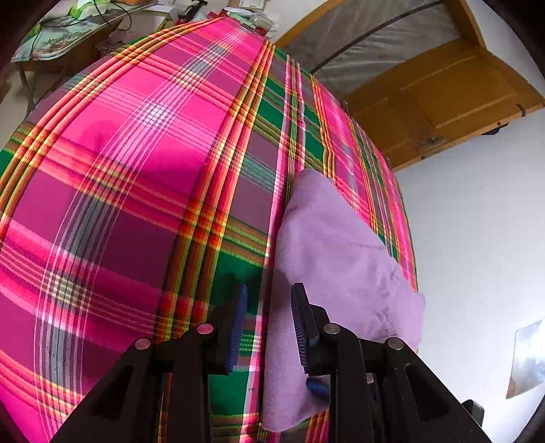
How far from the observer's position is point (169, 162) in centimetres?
12.5

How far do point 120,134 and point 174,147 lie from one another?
0.043 meters

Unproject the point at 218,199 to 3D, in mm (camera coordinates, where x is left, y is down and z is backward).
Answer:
(38, -25, -144)

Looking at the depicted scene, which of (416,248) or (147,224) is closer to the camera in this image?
(147,224)

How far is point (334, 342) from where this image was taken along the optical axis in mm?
69

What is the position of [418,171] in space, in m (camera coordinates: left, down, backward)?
(-0.952, -0.406, -1.073)

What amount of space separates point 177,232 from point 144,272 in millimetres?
32

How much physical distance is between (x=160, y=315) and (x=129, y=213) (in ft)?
0.197

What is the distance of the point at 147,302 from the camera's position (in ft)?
0.312

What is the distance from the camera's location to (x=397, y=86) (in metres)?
1.064

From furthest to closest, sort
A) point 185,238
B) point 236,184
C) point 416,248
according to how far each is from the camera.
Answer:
point 416,248 > point 236,184 > point 185,238

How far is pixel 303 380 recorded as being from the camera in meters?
0.134

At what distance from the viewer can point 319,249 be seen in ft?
0.574

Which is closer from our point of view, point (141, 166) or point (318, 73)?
point (141, 166)

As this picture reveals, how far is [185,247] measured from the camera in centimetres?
11.9

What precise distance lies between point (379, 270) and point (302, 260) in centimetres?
13.4

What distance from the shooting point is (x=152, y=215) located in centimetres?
11.0

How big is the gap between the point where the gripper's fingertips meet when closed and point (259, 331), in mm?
34

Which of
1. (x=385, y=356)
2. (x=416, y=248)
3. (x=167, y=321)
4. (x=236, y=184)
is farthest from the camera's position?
(x=416, y=248)

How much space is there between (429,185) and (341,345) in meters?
1.367

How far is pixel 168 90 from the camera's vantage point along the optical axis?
136 millimetres

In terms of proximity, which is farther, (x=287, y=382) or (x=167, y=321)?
(x=287, y=382)

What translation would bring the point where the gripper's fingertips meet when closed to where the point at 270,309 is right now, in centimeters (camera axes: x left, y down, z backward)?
(0.1, 1.8, -1.3)

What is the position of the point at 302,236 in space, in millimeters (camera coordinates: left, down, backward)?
(-25, 1, -167)

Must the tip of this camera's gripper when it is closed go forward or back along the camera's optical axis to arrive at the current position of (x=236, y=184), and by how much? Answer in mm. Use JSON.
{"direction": "forward", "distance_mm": 28}

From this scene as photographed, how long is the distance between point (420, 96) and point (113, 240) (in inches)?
63.41

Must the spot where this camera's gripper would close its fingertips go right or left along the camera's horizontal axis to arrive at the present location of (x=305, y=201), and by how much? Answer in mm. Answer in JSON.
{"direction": "right", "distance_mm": 28}
